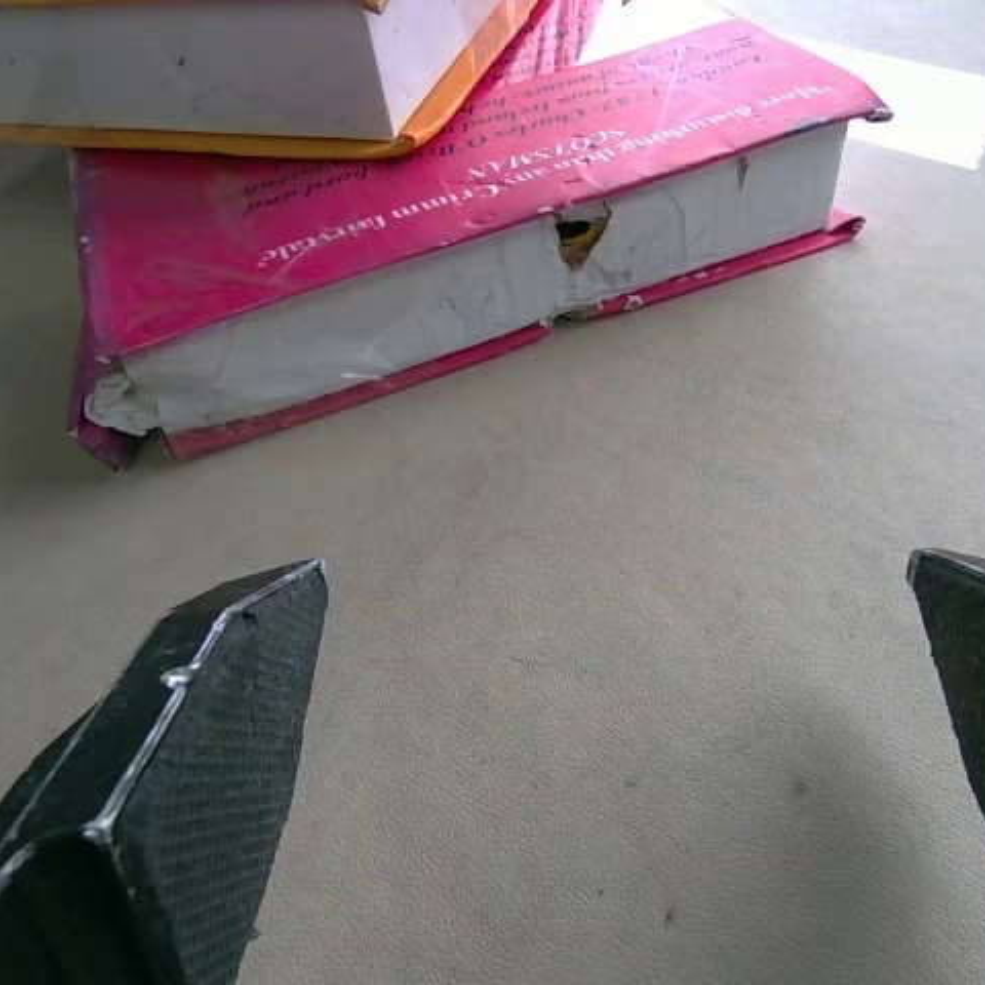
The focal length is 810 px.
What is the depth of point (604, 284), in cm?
17.4
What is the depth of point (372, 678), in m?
0.121
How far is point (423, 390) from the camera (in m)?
0.168
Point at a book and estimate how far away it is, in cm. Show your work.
Pixel: (643, 154)
Opposite edges: (85, 321), (845, 73)
Size in pixels = √((845 − 85)² + (321 − 73)²) = 799 px
Real size ≈ 16.7 cm
Depth = focal length × real size / size in pixels = 810 × 16.7 / 799 = 16.9 cm
